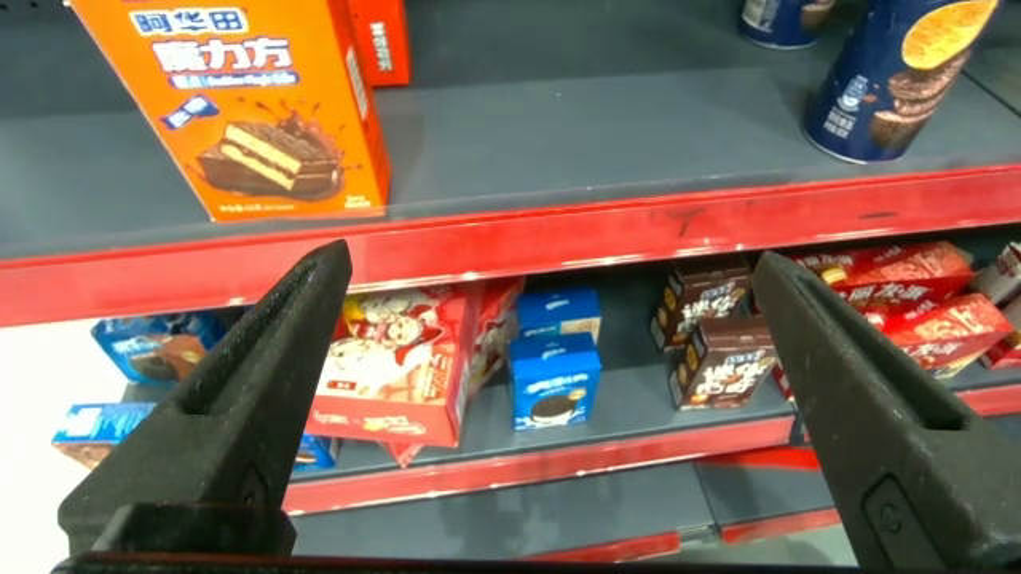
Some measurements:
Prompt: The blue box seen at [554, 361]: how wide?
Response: About 0.095 m, judging by the image.

